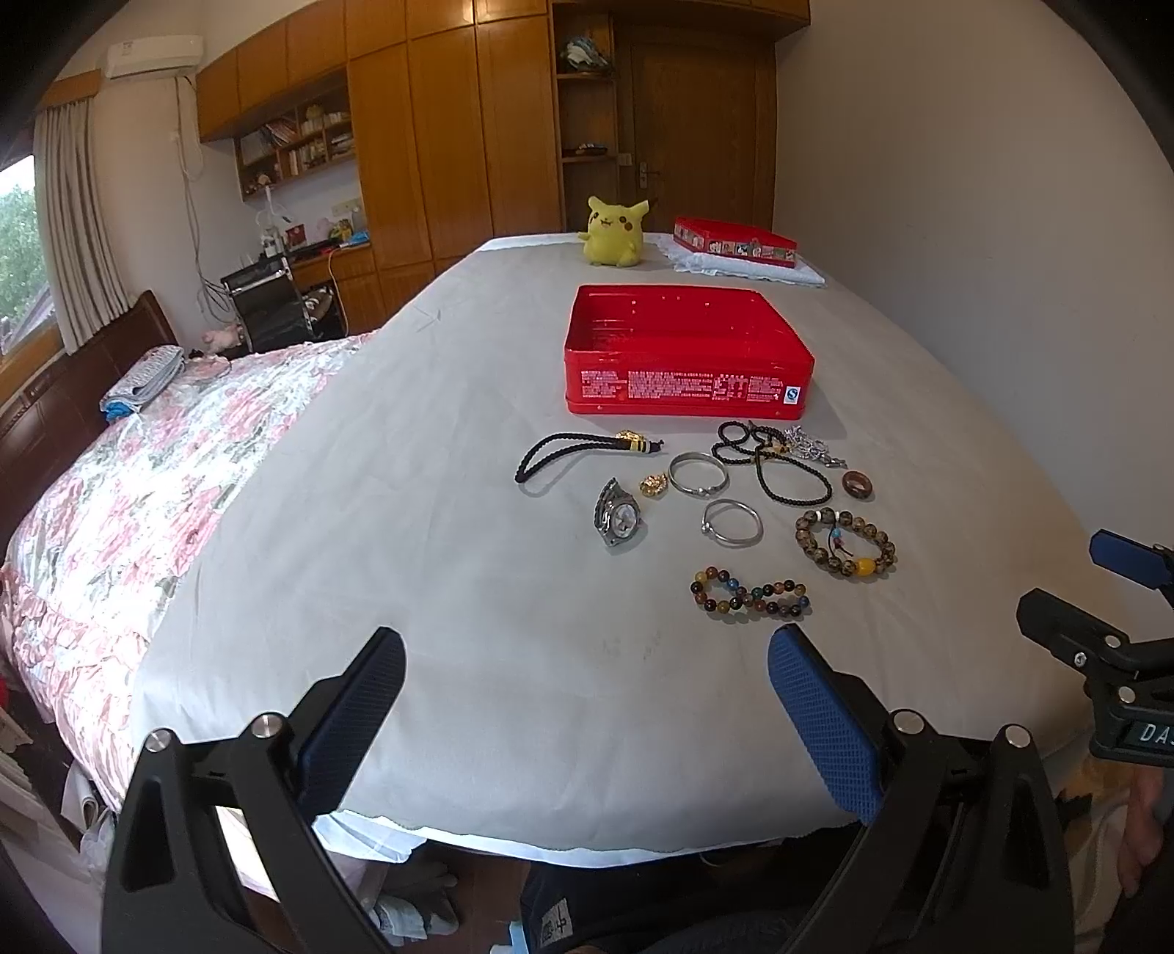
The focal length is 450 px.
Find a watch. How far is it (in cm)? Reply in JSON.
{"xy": [617, 514], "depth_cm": 32.5}
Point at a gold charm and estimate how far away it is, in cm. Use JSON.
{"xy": [654, 485], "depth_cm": 35.1}
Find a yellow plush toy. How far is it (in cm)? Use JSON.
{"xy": [613, 236], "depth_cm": 82.2}
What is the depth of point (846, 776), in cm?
6.4
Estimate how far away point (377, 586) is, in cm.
29.2
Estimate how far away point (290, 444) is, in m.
0.44
